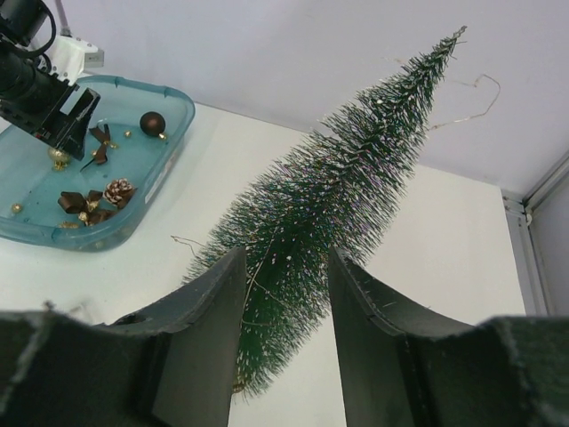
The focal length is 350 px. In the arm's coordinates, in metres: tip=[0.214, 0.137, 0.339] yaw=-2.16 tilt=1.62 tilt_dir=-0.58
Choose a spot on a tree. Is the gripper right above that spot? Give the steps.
Tree: pixel (331, 195)
Where the gripper would land: (259, 421)
Gap right in the image ≈ 0.028 m
Gap up in the image ≈ 0.056 m
Image right, in the arm's axes = (cos(yaw), sin(yaw)) = (cos(-2.16), sin(-2.16)) = (-0.556, -0.831)
Image up, in the arm's axes = (-sin(yaw), cos(yaw)) = (0.831, -0.556)
Move = gap right · image right + gap up · image up = 0.028 · (-0.556, -0.831) + 0.056 · (0.831, -0.556) = (0.031, -0.054) m
Target = tip + move = (0.214, 0.137) + (0.031, -0.054) = (0.245, 0.083) m
Distance to move = √(0.031² + (-0.054)²) = 0.062 m
Lined up (within 0.02 m)? 0.062 ≥ 0.02, so no
